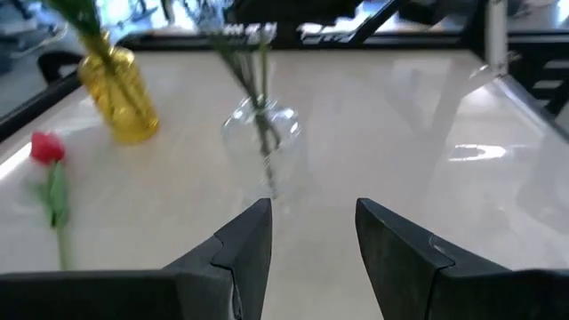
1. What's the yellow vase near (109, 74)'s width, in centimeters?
Best guess: 5.9 centimeters.
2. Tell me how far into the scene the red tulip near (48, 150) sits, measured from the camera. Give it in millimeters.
Maybe 335 millimeters.
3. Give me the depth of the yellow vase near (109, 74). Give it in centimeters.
It's roughly 32.4 centimeters from the lens.
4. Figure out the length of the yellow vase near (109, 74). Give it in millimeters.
Maybe 129 millimeters.
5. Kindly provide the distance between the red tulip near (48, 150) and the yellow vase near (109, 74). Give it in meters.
approx 0.118 meters
